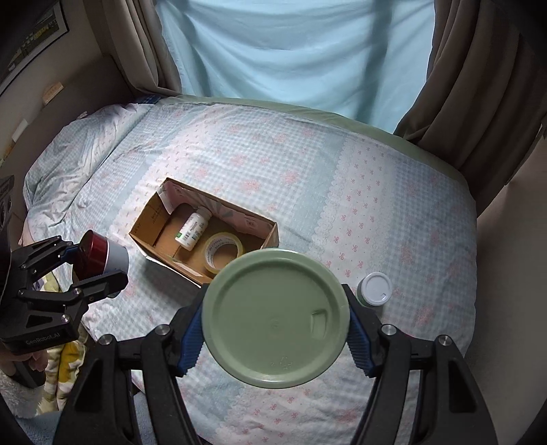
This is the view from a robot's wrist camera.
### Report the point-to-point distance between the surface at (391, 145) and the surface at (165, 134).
roughly 33.2 inches

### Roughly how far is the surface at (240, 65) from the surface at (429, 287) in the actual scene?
roughly 46.4 inches

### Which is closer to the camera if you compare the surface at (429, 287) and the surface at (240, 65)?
the surface at (429, 287)

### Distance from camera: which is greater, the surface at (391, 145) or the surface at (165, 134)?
the surface at (165, 134)

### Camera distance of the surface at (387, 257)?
roughly 17.1 inches

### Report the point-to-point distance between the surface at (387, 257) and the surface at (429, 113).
roughly 20.6 inches

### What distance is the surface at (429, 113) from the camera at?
roughly 18.3 inches

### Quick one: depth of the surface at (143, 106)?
roughly 31.1 inches

